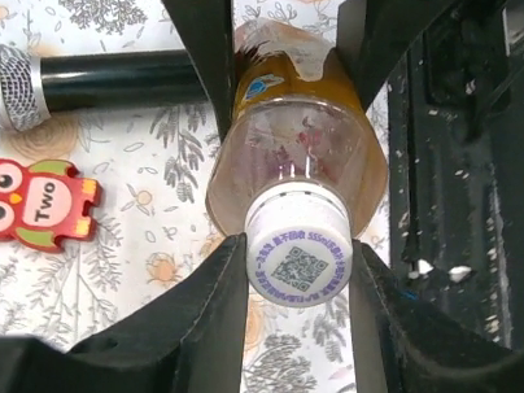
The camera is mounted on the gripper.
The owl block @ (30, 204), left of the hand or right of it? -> Left.
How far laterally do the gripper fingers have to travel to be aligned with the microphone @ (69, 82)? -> 5.4in to the left.
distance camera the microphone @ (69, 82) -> 11.6in.
